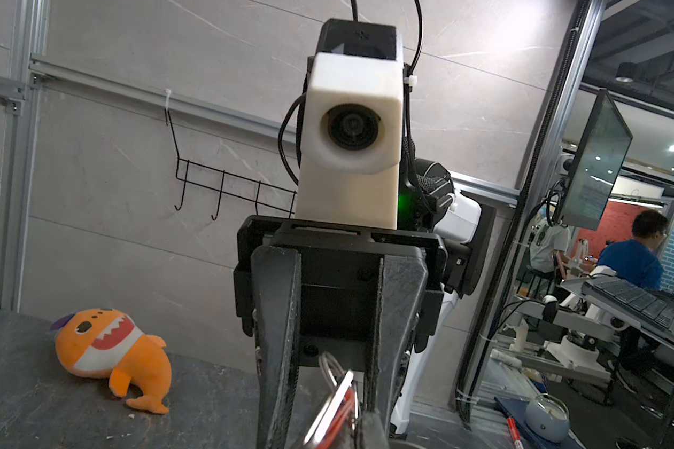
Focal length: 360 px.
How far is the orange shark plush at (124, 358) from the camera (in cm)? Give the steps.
Real size ≈ 21.5 cm
Opposite edges: (57, 320), (170, 384)
Size in the image = √((170 − 57)² + (384 − 320)²) = 130 px
Depth = focal length × real size / size in the image = 360 × 21.5 / 130 = 59.5 cm
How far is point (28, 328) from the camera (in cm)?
69.8
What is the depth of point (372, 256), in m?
0.160
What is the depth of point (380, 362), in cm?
12.6
